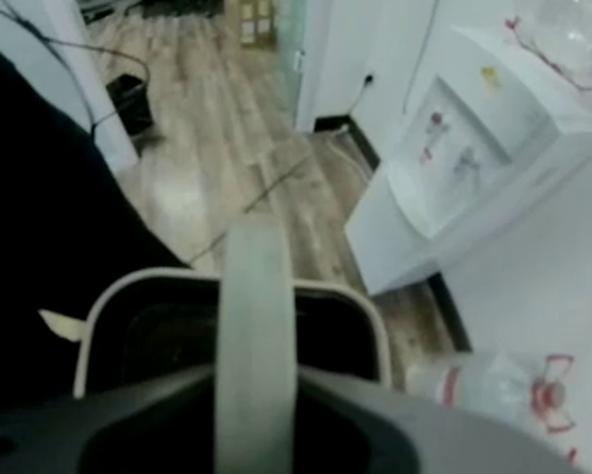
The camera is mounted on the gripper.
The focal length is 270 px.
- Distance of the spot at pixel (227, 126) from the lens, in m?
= 1.332
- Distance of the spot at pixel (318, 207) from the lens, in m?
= 1.158
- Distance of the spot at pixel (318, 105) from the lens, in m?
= 1.246
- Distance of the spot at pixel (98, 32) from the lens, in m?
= 1.886
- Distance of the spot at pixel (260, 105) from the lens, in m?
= 1.446
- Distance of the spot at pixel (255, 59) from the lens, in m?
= 1.702
